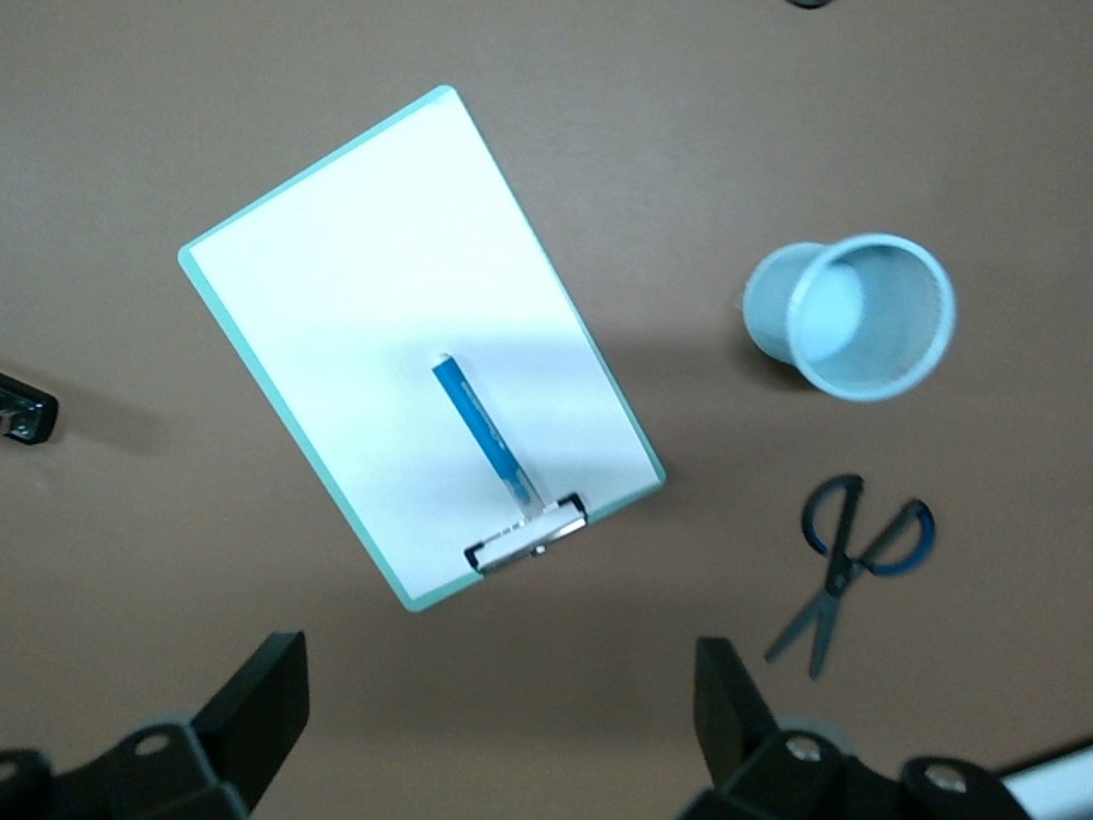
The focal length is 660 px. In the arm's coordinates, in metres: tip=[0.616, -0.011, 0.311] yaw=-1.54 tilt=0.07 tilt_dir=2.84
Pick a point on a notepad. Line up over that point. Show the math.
Notepad: at (397, 257)
Going straight down, the gripper lands at: (540, 416)
Gap right in the image: about -0.096 m
Gap up in the image: about 0.113 m
Image right, in the arm's axes = (cos(yaw), sin(yaw)) = (cos(-1.54), sin(-1.54)) = (0.031, -1.000)
Image up, in the arm's axes = (-sin(yaw), cos(yaw)) = (1.000, 0.031)
Move = gap right * image right + gap up * image up = -0.096 * (0.031, -1.000) + 0.113 * (1.000, 0.031) = (0.110, 0.100) m
Goal = tip + move = (0.616, -0.011) + (0.110, 0.100) = (0.726, 0.089) m
Length of the move = sqrt(0.110^2 + 0.100^2) = 0.149 m
Already lined up (within 0.02 m)? 0.149 >= 0.02, so no
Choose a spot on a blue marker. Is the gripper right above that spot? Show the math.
Blue marker: at (450, 376)
Going straight down, the gripper lands at: (540, 416)
Gap right in the image: about -0.061 m
Gap up in the image: about 0.032 m
Image right, in the arm's axes = (cos(yaw), sin(yaw)) = (cos(-1.54), sin(-1.54)) = (0.031, -1.000)
Image up, in the arm's axes = (-sin(yaw), cos(yaw)) = (1.000, 0.031)
Move = gap right * image right + gap up * image up = -0.061 * (0.031, -1.000) + 0.032 * (1.000, 0.031) = (0.030, 0.062) m
Goal = tip + move = (0.616, -0.011) + (0.030, 0.062) = (0.646, 0.051) m
Length of the move = sqrt(0.030^2 + 0.062^2) = 0.069 m
Lined up (within 0.02 m)? 0.069 >= 0.02, so no
